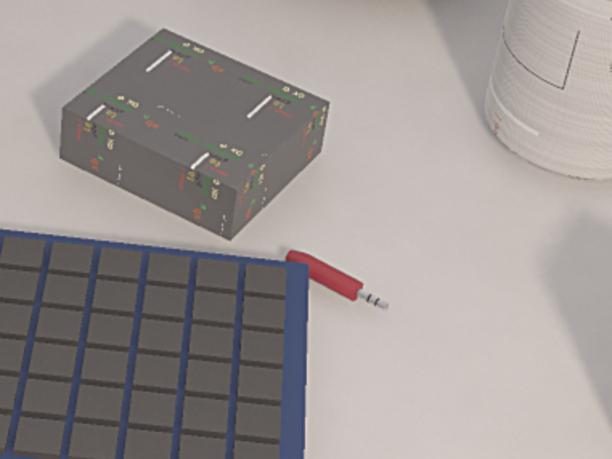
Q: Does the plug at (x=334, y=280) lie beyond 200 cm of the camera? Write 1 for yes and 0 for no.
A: 0
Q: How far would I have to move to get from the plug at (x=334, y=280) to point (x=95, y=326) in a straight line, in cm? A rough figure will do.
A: 11 cm
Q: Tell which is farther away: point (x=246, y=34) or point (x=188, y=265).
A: point (x=246, y=34)
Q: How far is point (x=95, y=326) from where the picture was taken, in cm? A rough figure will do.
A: 68 cm
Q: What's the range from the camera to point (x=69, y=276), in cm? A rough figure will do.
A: 70 cm
